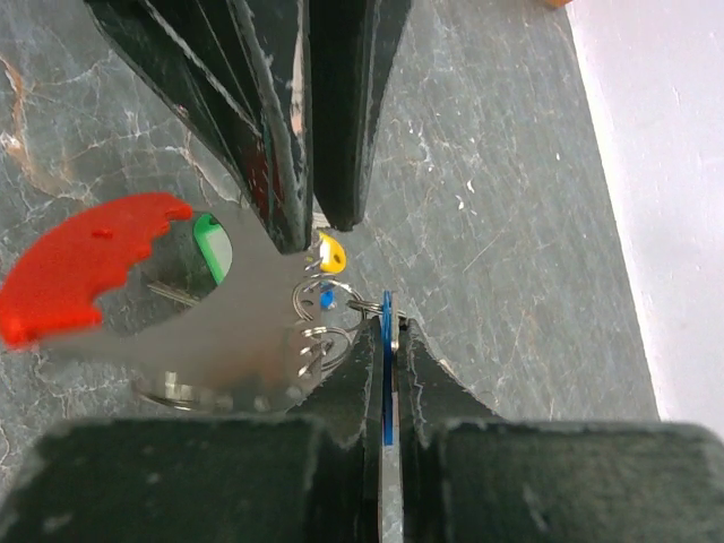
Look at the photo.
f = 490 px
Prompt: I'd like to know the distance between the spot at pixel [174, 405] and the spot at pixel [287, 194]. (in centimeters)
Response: Just about 12.4 centimeters.

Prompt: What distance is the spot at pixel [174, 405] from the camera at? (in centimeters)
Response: It's roughly 20.4 centimeters from the lens.

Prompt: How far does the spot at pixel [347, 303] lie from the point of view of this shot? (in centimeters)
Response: About 27.9 centimeters from the camera.

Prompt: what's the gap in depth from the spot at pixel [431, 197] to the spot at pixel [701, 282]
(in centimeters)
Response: Roughly 24.1 centimeters.

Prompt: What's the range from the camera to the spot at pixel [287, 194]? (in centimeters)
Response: I'd say 12.1 centimeters.

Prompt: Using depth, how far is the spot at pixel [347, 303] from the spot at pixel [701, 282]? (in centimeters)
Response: About 55.7 centimeters.

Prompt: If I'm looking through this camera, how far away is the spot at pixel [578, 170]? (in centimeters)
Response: 58.0 centimeters, roughly.

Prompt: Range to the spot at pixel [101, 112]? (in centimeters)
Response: The depth is 21.4 centimeters.

